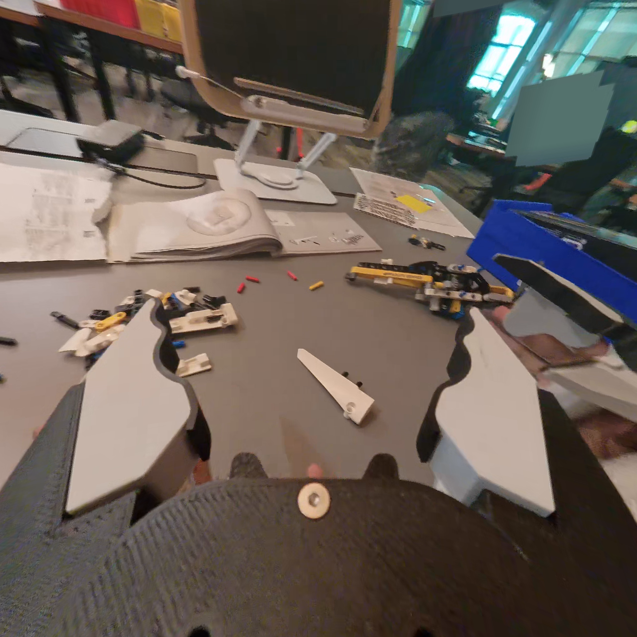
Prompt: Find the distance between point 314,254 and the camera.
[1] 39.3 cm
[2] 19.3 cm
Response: 1

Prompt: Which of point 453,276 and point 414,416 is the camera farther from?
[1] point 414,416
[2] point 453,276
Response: 2

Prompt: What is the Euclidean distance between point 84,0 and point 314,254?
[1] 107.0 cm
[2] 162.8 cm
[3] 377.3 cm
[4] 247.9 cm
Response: 2

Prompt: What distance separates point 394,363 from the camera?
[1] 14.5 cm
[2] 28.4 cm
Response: 2

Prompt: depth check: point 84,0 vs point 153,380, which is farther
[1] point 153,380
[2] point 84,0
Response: 2

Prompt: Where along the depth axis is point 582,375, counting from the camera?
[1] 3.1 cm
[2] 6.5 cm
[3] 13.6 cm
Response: 3

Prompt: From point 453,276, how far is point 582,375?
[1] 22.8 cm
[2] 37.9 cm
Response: 1

